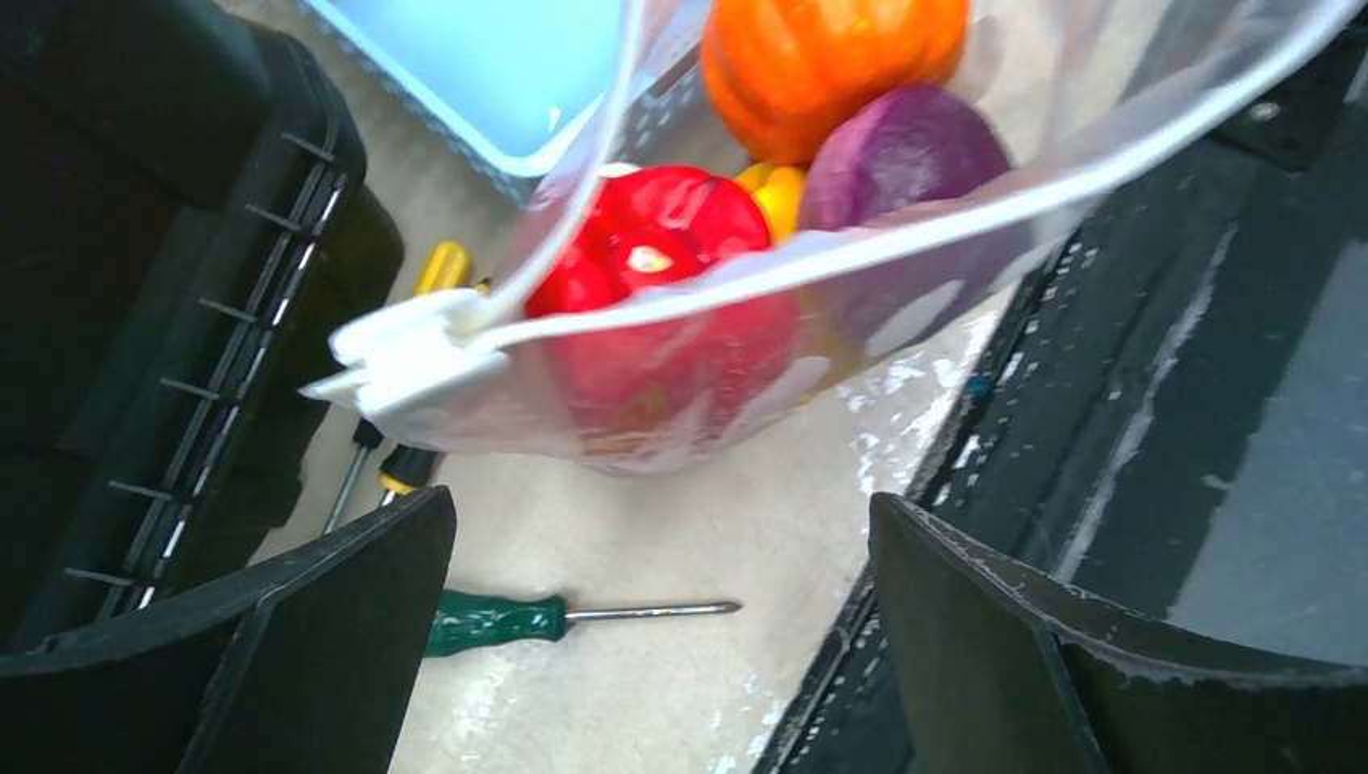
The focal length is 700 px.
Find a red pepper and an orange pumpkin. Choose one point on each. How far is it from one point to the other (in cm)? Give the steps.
Red pepper: pixel (676, 218), depth ≈ 17.5 cm
Orange pumpkin: pixel (800, 57), depth ≈ 19.5 cm
Offset across the image ≈ 6.1 cm
Depth offset = 19.5 - 17.5 = 2.0 cm
Total distance = √(offset across the image² + depth offset²) = √(6.1² + 2.0²) = 6.4 cm
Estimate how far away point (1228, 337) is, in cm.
32.3
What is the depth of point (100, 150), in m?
0.164
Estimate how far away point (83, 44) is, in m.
0.152
